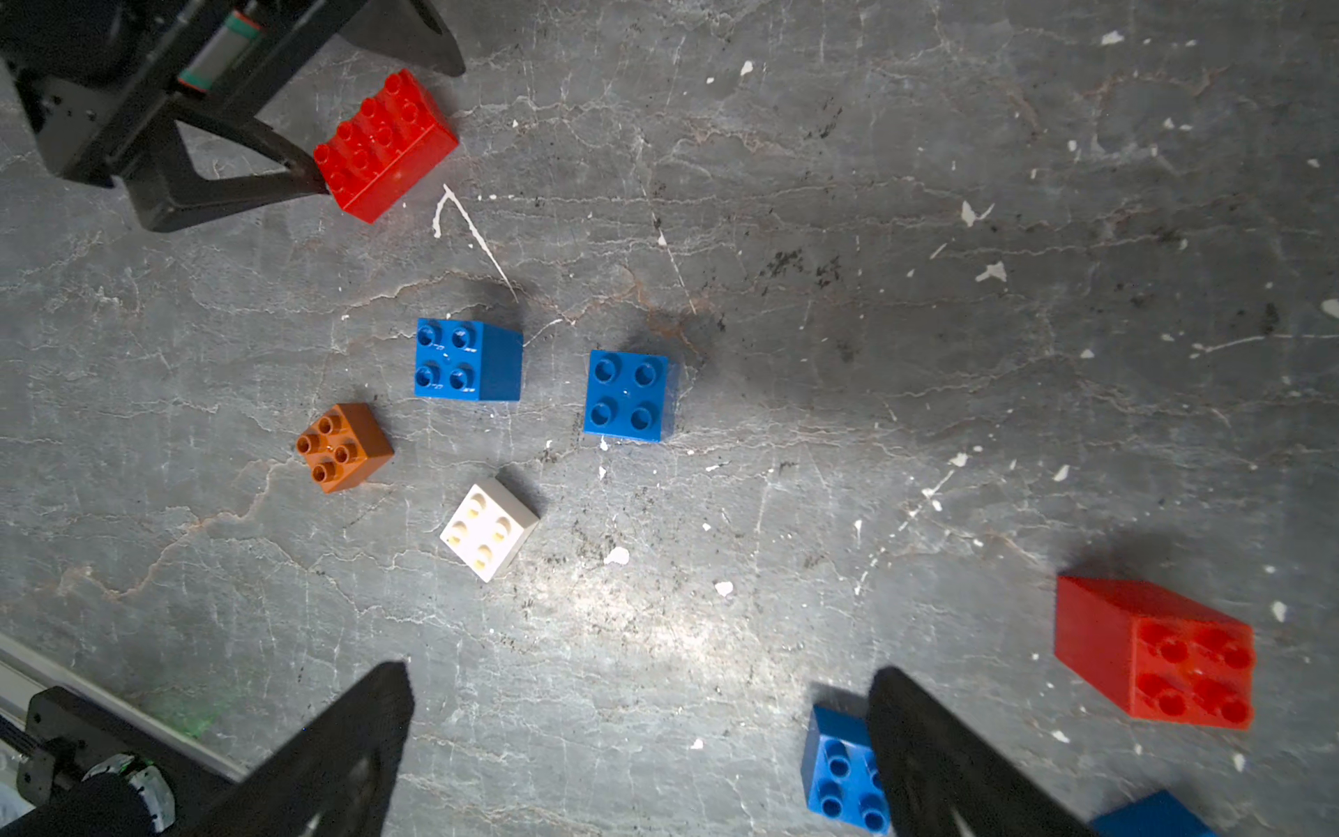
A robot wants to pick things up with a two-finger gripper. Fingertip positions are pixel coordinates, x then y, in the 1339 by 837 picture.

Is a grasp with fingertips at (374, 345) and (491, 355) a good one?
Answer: No

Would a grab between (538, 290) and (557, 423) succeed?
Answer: No

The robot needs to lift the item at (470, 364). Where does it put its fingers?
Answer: [[479, 299], [492, 430]]

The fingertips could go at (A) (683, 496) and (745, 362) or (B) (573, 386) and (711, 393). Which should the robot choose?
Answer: B

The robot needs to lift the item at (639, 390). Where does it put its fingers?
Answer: [[583, 390], [699, 402]]

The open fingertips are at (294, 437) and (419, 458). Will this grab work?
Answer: Yes

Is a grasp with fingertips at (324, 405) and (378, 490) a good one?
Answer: Yes

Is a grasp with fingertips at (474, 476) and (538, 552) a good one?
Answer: Yes

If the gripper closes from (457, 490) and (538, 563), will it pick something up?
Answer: Yes

